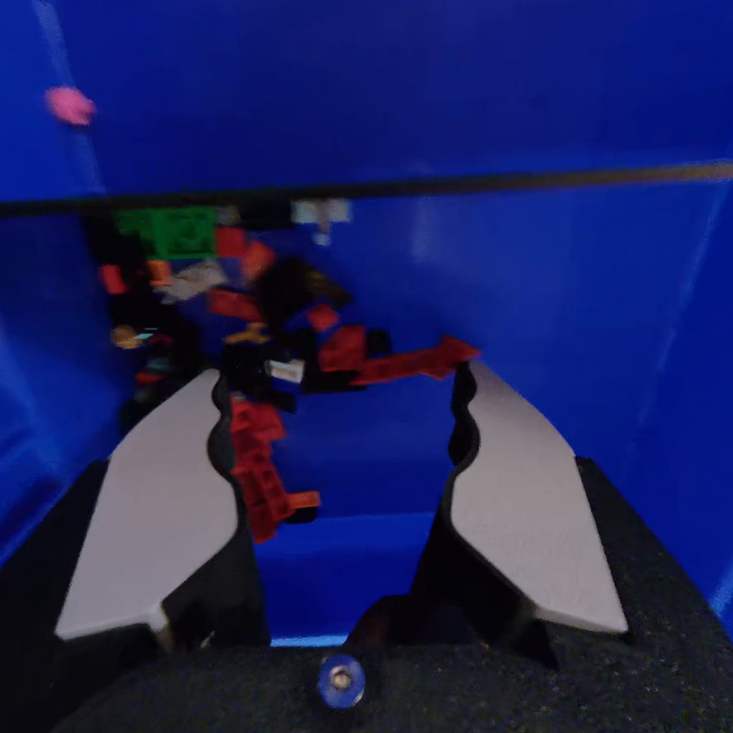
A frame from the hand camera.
Between pixel x=246, y=105 and pixel x=57, y=724, what's closest to the camera?
Answer:
It looks like pixel x=57, y=724 is nearer.
Between pixel x=183, y=43 and pixel x=600, y=355, what's closest to the camera?
Answer:
It looks like pixel x=183, y=43 is nearer.
the depth at pixel x=664, y=158? (in cm)
Answer:
The camera is 12.7 centimetres from pixel x=664, y=158.
If I drew a straight line from pixel x=664, y=158 to pixel x=183, y=43, how long would it be? (in cm)
Answer:
Approximately 13.4 centimetres.
Compute the depth of pixel x=280, y=622 in camera coordinates. (in cm)
Answer:
Close to 13.8 centimetres.
Is pixel x=480, y=350 out past 27 centimetres from the camera?
Answer:
No.
What is the true 3D distance from pixel x=280, y=622 to pixel x=600, y=355? (in cm)
Answer:
Looks like 14.8 centimetres.
